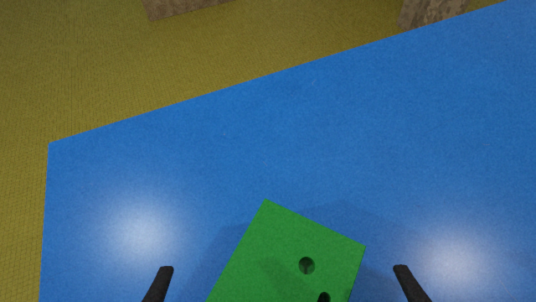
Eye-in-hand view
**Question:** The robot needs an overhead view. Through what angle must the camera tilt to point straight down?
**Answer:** 35 deg

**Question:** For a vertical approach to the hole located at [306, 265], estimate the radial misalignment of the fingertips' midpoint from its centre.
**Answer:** 15 mm

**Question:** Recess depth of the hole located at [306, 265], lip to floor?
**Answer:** 7 mm

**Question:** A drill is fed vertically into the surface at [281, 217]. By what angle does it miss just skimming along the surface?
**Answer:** 90 deg

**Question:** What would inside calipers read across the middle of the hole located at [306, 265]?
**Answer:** 10 mm

